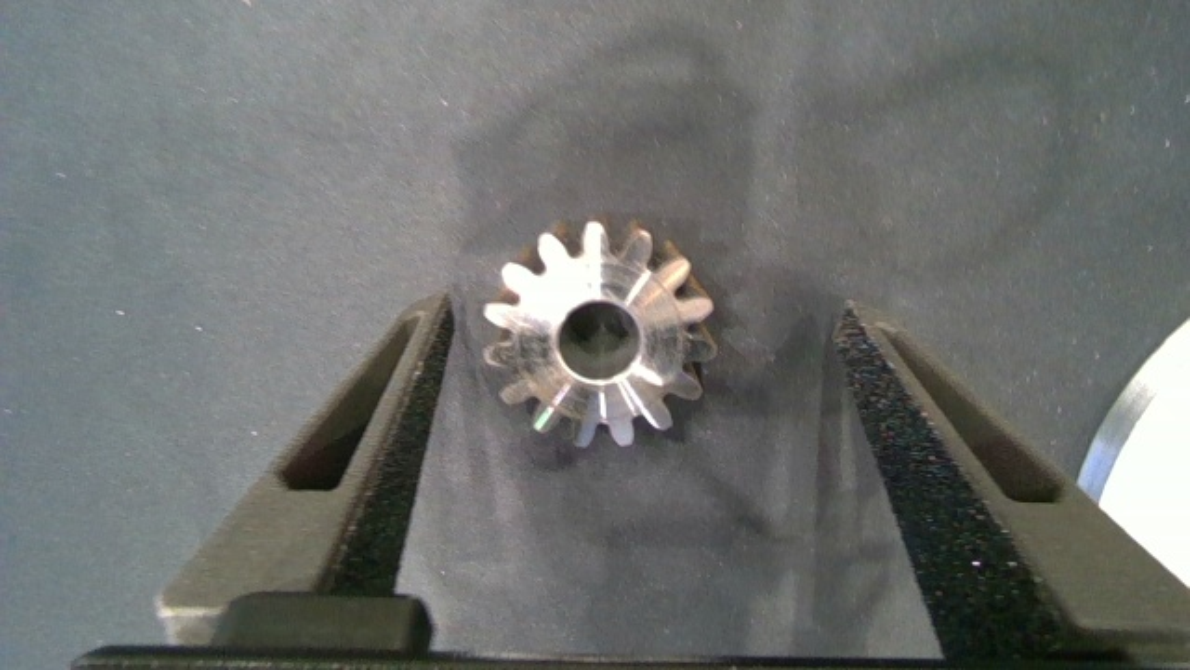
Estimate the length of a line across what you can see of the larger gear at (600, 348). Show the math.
Real span ≈ 3.9 cm
Edge pixels: (595, 222), (603, 423)
Span in pixels = √((603 − 595)² + (423 − 222)²) = 201 px
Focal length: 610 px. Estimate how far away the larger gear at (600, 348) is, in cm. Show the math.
Depth = focal length × real span ÷ span in pixels = 610 × 3.9 ÷ 201 = 11.8 cm
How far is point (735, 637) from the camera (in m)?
0.162
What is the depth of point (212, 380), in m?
0.144
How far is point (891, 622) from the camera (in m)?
0.160
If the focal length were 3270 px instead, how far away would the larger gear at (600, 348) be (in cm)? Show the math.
Depth = focal length × real span ÷ span in pixels = 3270 × 3.9 ÷ 201 = 63.4 cm
